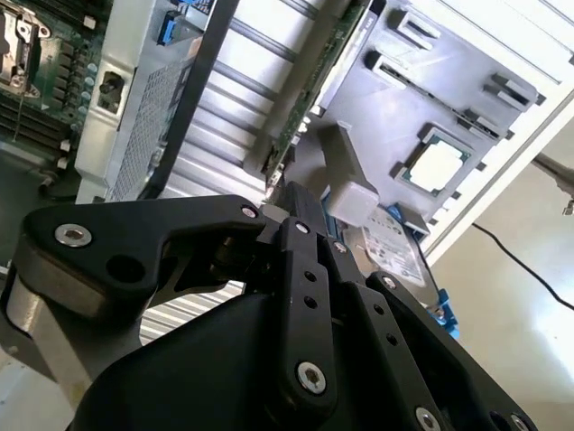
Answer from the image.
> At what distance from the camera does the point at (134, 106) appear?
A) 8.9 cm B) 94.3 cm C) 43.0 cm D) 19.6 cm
D
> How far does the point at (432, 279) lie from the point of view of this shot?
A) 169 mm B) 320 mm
B
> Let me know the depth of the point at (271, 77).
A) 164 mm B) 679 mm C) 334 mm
C
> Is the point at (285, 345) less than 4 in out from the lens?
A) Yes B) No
A
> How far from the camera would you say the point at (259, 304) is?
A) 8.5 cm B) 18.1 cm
A
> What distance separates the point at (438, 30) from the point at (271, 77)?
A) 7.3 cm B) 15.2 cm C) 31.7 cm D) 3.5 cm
B
